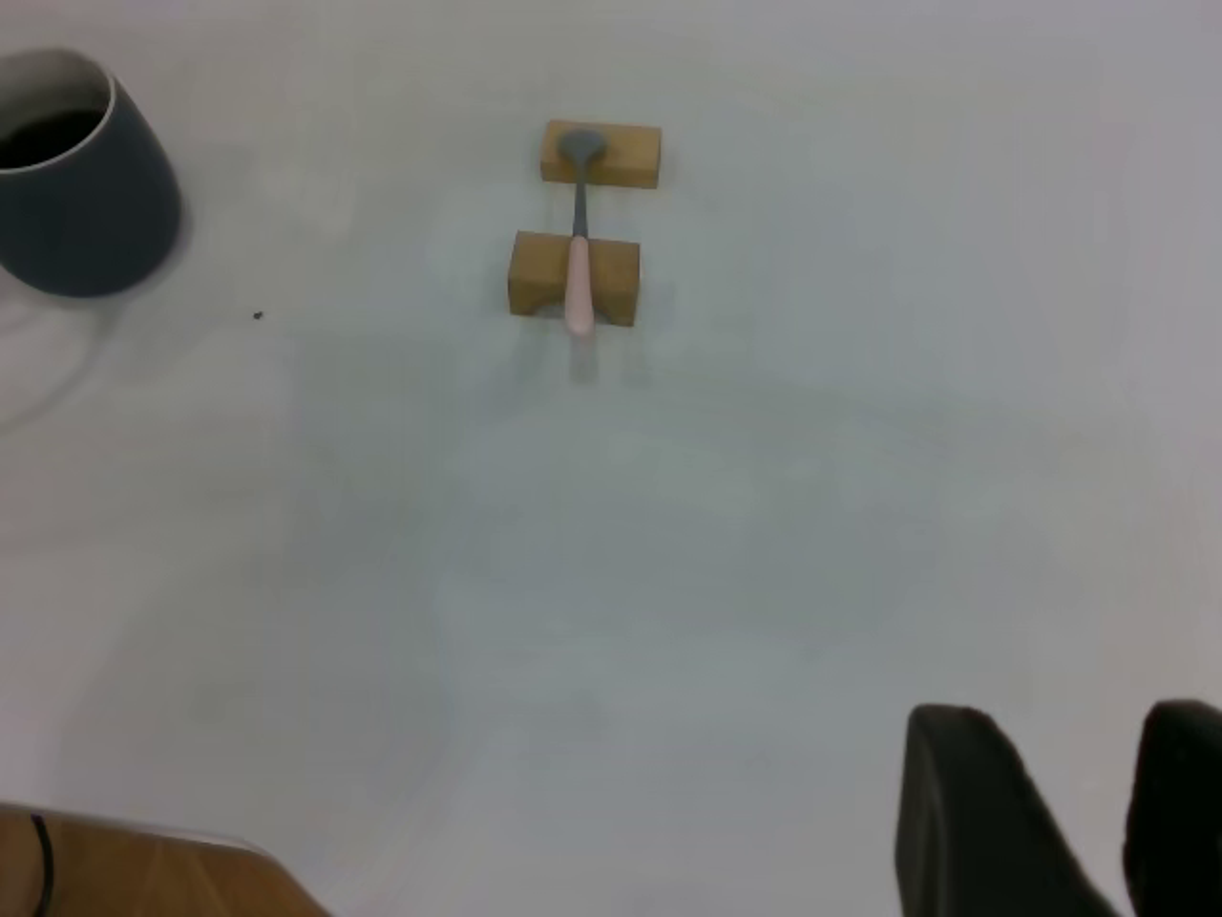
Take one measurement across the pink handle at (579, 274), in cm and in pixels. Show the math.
Actual size ≈ 4.0 cm
Edge pixels: (579, 237), (579, 335)
Size in pixels = 335 - 237 = 98 px
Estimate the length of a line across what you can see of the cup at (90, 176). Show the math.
Actual size ≈ 9.1 cm
Edge pixels: (90, 60), (90, 295)
Size in pixels = 295 - 60 = 235 px
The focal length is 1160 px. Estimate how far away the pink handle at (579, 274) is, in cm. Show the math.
Distance = focal length * actual size / size in pixels = 1160 * 4.0 / 98 = 47.3 cm
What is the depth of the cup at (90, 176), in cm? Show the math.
Distance = focal length * actual size / size in pixels = 1160 * 9.1 / 235 = 44.9 cm
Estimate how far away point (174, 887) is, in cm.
37.3
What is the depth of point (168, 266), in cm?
48.8
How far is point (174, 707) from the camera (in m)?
0.401
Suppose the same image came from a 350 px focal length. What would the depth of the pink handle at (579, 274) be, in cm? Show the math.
Distance = focal length * actual size / size in pixels = 350 * 4.0 / 98 = 14.3 cm
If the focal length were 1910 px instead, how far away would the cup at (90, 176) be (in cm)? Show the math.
Distance = focal length * actual size / size in pixels = 1910 * 9.1 / 235 = 74.0 cm
